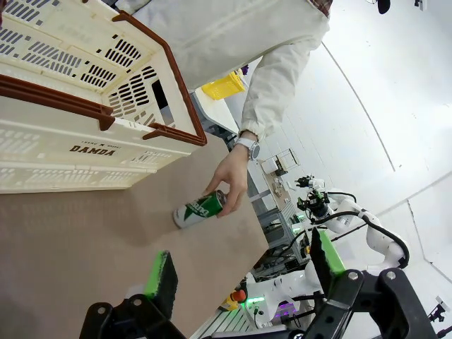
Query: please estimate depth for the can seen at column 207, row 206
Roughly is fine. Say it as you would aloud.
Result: twenty-four inches
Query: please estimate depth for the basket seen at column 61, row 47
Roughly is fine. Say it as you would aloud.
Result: fourteen inches
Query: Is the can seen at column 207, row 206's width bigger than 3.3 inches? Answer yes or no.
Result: no
